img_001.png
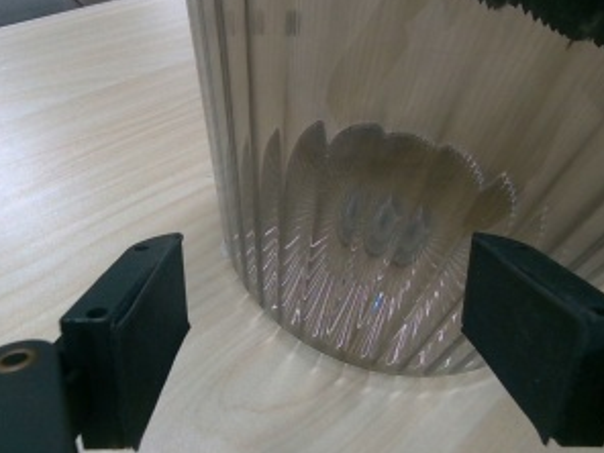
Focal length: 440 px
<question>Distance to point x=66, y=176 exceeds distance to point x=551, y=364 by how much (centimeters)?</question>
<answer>~17.0 centimeters</answer>
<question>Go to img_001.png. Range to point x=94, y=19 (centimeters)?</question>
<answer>~35.5 centimeters</answer>
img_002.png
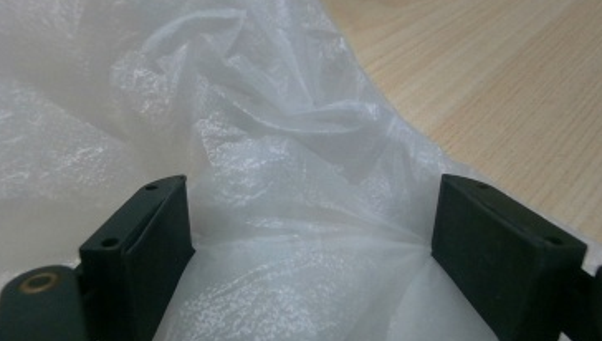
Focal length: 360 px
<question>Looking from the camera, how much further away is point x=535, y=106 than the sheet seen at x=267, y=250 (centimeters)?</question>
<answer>~4.8 centimeters</answer>
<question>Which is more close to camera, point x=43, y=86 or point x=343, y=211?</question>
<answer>Point x=343, y=211</answer>
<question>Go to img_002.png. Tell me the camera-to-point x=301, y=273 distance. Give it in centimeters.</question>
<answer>~8.6 centimeters</answer>
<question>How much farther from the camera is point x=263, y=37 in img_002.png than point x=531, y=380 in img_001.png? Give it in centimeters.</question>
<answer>6.6 centimeters</answer>
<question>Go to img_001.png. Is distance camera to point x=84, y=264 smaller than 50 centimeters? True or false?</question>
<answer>True</answer>
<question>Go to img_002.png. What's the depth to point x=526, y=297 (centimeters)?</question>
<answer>~6.8 centimeters</answer>
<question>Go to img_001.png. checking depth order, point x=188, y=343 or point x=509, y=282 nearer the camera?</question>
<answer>Point x=509, y=282</answer>
